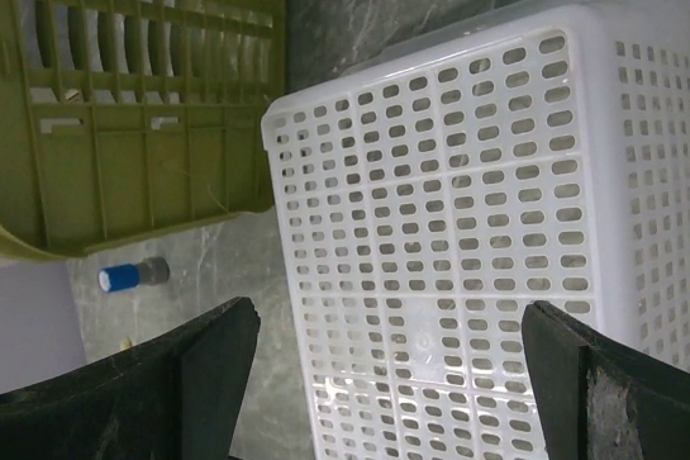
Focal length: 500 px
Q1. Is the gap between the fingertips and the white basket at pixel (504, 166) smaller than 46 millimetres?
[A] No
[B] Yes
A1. A

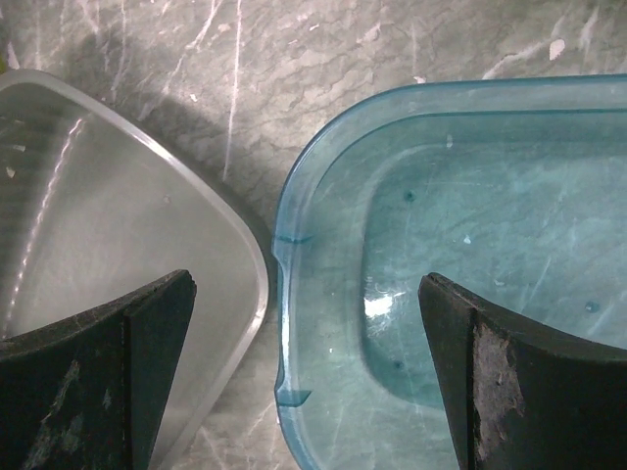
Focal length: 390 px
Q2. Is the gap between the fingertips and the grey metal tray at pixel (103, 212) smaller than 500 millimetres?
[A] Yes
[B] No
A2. A

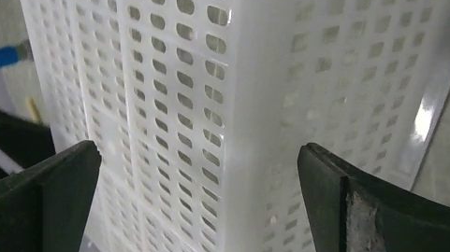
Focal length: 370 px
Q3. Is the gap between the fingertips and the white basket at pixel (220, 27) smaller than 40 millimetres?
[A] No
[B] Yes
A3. A

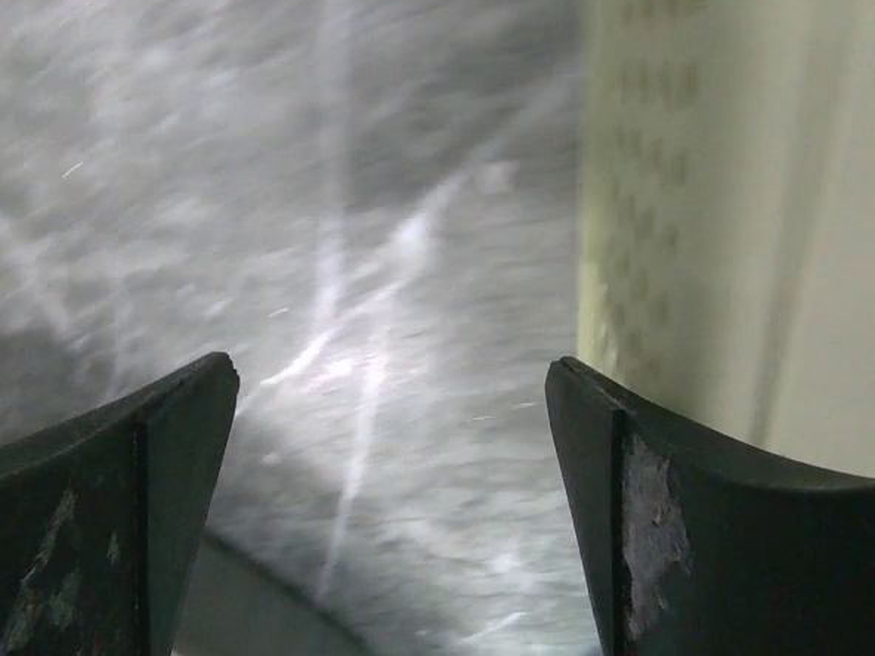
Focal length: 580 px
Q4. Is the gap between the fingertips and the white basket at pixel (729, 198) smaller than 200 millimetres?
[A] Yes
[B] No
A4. A

